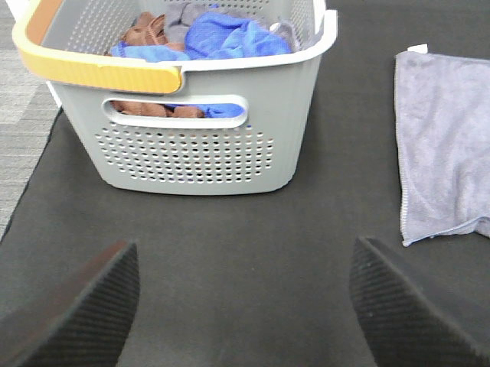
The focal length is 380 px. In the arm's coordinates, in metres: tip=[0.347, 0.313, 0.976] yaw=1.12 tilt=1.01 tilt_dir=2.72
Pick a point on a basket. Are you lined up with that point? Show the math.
Basket: at (246, 153)
Where the gripper would land if it went straight down: below the image
Gap right in the image ≈ 0.001 m
Gap up in the image ≈ 0.182 m
Image right, in the arm's axes = (cos(yaw), sin(yaw)) = (cos(1.12), sin(1.12)) = (0.436, 0.900)
Image up, in the arm's axes = (-sin(yaw), cos(yaw)) = (-0.900, 0.436)
Move = gap right × image right + gap up × image up = 0.001 × (0.436, 0.900) + 0.182 × (-0.900, 0.436) = (-0.163, 0.080) m
New position = tip + move = (0.347, 0.313) + (-0.163, 0.080) = (0.184, 0.393) m
Distance to move = √((-0.163)² + 0.080²) = 0.182 m
Lined up (within 0.02 m)? 0.182 ≥ 0.02, so no
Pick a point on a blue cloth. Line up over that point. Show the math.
Blue cloth: at (217, 36)
Where the gripper would land if it went straight down: below the image
Gap right in the image ≈ -0.038 m
Gap up in the image ≈ 0.397 m
Image right, in the arm's axes = (cos(yaw), sin(yaw)) = (cos(1.12), sin(1.12)) = (0.436, 0.900)
Image up, in the arm's axes = (-sin(yaw), cos(yaw)) = (-0.900, 0.436)
Move = gap right × image right + gap up × image up = -0.038 × (0.436, 0.900) + 0.397 × (-0.900, 0.436) = (-0.374, 0.139) m
New position = tip + move = (0.347, 0.313) + (-0.374, 0.139) = (-0.027, 0.452) m
Distance to move = √((-0.374)² + 0.139²) = 0.399 m
Lined up to begin with (within 0.02 m)? 0.399 ≥ 0.02, so no
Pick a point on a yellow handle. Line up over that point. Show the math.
Yellow handle: at (57, 65)
Where the gripper would land if it went straight down: below the image
Gap right in the image ≈ -0.139 m
Gap up in the image ≈ 0.182 m
Image right, in the arm's axes = (cos(yaw), sin(yaw)) = (cos(1.12), sin(1.12)) = (0.436, 0.900)
Image up, in the arm's axes = (-sin(yaw), cos(yaw)) = (-0.900, 0.436)
Move = gap right × image right + gap up × image up = -0.139 × (0.436, 0.900) + 0.182 × (-0.900, 0.436) = (-0.224, -0.046) m
New position = tip + move = (0.347, 0.313) + (-0.224, -0.046) = (0.123, 0.267) m
Distance to move = √((-0.224)² + (-0.046)²) = 0.229 m
Lined up to begin with (within 0.02 m)? 0.229 ≥ 0.02, so no
